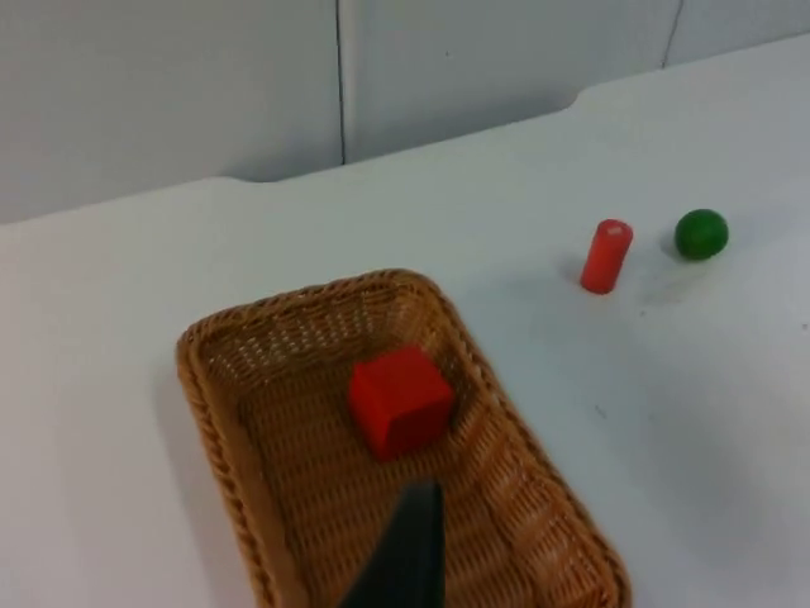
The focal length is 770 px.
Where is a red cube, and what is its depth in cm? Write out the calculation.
Position in the image: (400, 398)
Edge pixels: (382, 355), (421, 446)
Size in pixels = √((421 − 382)² + (446 − 355)²) = 99 px
True size ≈ 6.6 cm
Distance from the camera = focal length × true size / size in pixels = 770 × 6.6 / 99 = 51.3 cm
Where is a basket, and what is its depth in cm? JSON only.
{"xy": [262, 366], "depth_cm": 55.4}
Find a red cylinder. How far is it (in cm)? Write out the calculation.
Position in the image: (611, 241)
Edge pixels: (594, 293), (618, 221)
Size in pixels = √((618 − 594)² + (293 − 221)²) = 76 px
True size ≈ 6.5 cm
Distance from the camera = focal length × true size / size in pixels = 770 × 6.5 / 76 = 65.9 cm
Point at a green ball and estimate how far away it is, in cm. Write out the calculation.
Position in the image: (701, 231)
Edge pixels: (701, 209), (701, 260)
Size in pixels = 260 − 209 = 51 px
True size ≈ 4.3 cm
Distance from the camera = focal length × true size / size in pixels = 770 × 4.3 / 51 = 64.9 cm
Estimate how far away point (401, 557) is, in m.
0.12
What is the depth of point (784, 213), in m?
0.74
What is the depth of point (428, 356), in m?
0.56
